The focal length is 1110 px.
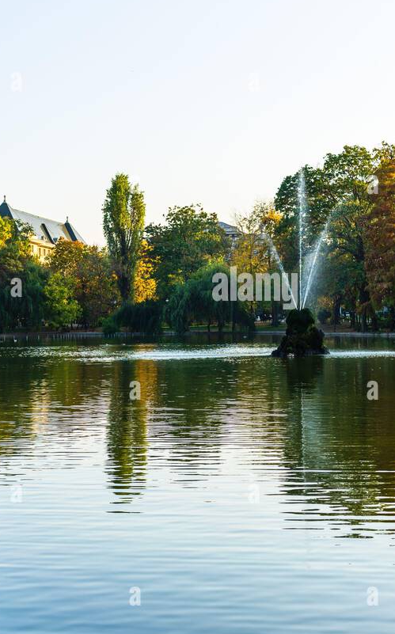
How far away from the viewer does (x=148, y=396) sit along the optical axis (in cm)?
2909

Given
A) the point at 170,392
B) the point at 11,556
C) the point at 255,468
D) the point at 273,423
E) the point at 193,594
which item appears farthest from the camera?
the point at 170,392

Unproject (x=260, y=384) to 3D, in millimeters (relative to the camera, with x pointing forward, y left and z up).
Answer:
(32932, -1889, -2008)

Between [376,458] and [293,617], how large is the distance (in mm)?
8630

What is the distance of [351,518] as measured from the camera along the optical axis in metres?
11.4

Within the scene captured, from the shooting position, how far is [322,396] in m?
27.7

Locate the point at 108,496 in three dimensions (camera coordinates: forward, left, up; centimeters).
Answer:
(1306, 104, -211)

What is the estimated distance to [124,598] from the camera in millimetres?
8305

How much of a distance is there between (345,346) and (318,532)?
51834mm

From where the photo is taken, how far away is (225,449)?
17.5m

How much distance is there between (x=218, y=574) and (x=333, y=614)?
151 cm

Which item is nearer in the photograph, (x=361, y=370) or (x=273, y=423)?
(x=273, y=423)

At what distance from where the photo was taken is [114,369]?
43117 millimetres

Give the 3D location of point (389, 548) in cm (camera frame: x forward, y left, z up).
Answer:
(987, -172, -209)

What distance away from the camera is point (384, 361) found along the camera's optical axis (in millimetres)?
44778

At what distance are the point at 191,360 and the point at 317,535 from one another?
127ft

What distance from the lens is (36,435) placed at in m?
20.0

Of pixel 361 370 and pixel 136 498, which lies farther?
pixel 361 370

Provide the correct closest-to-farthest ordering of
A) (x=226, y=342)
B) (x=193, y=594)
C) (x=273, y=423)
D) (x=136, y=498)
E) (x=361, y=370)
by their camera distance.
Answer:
(x=193, y=594)
(x=136, y=498)
(x=273, y=423)
(x=361, y=370)
(x=226, y=342)

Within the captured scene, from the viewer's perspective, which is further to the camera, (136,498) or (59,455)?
(59,455)

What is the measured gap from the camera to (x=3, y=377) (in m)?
38.3

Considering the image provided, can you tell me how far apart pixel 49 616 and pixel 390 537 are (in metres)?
3.83

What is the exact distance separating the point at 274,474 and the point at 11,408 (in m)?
12.4
